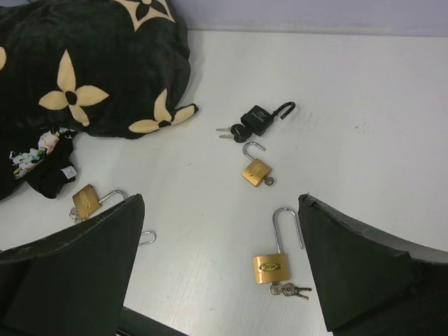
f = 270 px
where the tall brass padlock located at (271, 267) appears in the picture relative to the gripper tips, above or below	below
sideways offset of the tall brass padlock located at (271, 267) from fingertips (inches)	right: 3
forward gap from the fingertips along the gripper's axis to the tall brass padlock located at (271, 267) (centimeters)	8
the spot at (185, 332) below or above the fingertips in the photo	below
